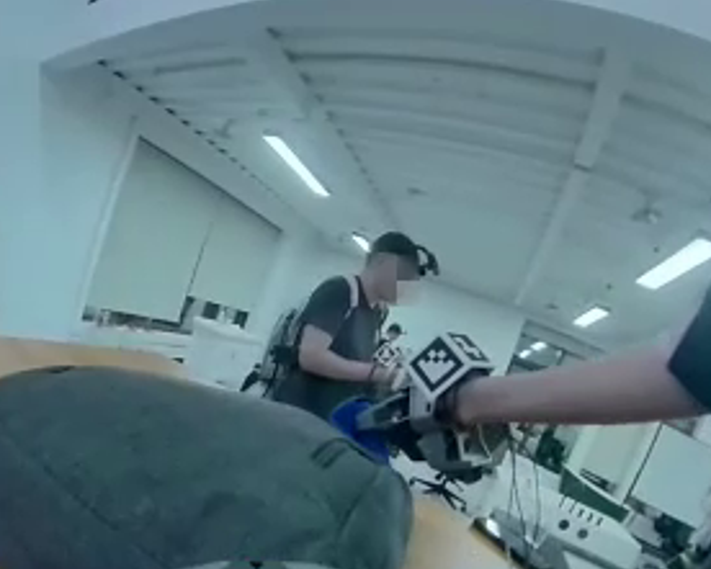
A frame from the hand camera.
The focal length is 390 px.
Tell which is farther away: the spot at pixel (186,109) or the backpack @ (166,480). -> spot at pixel (186,109)
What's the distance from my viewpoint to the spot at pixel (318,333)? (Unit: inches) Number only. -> 58.0
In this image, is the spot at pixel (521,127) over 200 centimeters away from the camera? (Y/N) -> Y
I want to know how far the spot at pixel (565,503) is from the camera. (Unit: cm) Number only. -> 322.0
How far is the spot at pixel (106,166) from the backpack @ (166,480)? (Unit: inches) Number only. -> 167.7
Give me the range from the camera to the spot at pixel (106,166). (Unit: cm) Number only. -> 343.2
